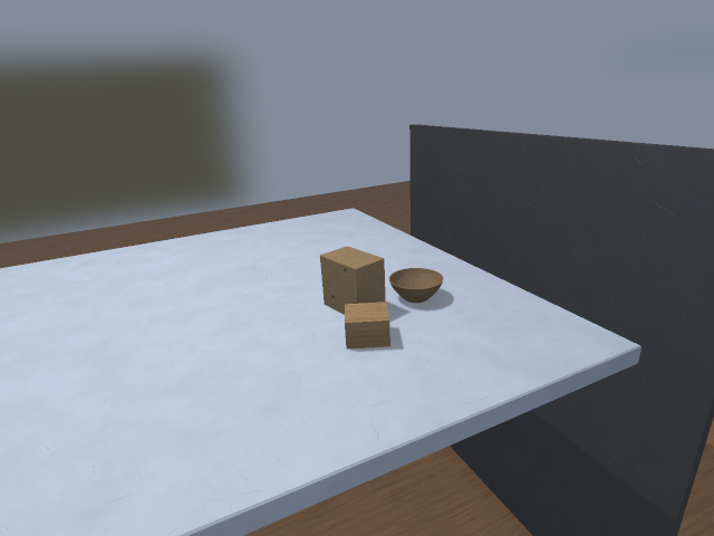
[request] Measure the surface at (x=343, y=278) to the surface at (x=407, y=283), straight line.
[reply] 15 cm.
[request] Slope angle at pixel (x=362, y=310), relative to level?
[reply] 0 deg.
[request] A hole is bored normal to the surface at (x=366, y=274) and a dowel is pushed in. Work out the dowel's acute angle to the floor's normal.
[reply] 90 deg.
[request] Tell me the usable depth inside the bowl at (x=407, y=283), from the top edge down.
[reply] 3 cm.
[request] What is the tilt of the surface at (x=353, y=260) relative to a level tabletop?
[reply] 1 deg.
